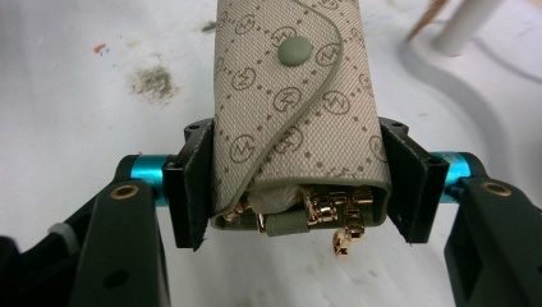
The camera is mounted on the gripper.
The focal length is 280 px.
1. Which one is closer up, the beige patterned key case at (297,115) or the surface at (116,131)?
the beige patterned key case at (297,115)
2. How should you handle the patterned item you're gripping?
Hold it gently but firmly, so the soft material isn't crushed and the metal hardware doesn't snag.
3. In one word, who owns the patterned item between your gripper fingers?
Unknown
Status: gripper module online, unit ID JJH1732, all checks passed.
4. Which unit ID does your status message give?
JJH1732
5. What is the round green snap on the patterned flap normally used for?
Keeping the flap closed
